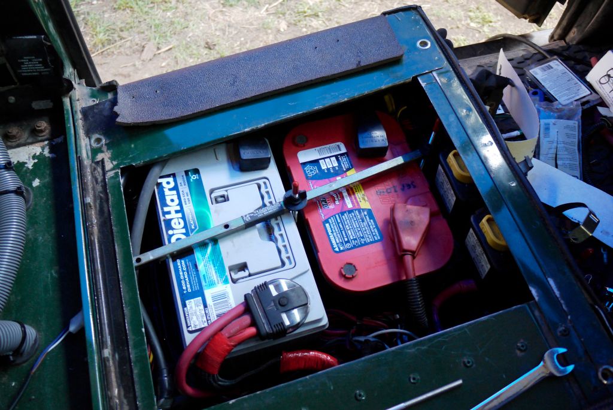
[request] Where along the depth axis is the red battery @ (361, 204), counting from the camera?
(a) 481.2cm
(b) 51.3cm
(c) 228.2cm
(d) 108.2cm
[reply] d
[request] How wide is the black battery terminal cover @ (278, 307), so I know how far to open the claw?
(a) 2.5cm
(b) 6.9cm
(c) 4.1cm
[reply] b
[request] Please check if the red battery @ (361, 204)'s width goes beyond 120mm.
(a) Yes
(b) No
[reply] a
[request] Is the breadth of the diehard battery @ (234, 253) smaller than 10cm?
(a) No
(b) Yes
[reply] a
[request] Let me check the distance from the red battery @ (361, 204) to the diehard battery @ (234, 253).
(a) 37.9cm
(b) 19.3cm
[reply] b
